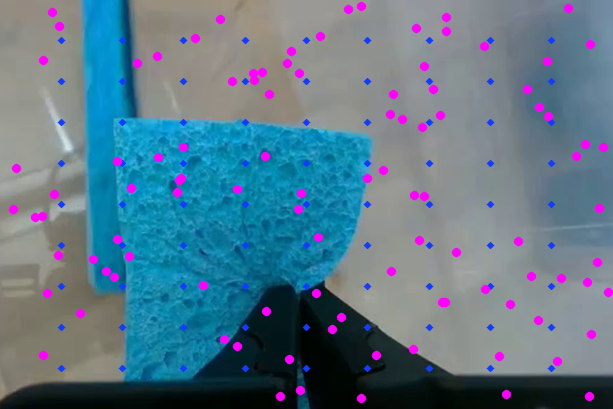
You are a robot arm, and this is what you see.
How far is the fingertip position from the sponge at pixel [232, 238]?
about 0.9 inches

